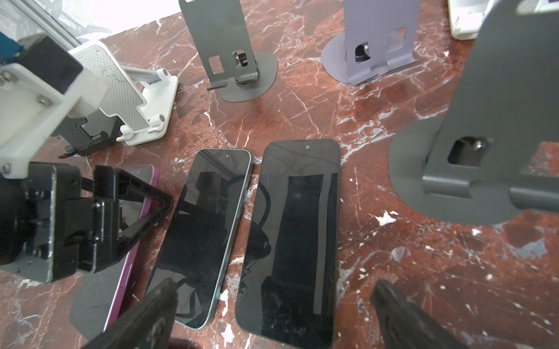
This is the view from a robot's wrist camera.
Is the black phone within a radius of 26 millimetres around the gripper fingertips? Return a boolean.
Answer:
false
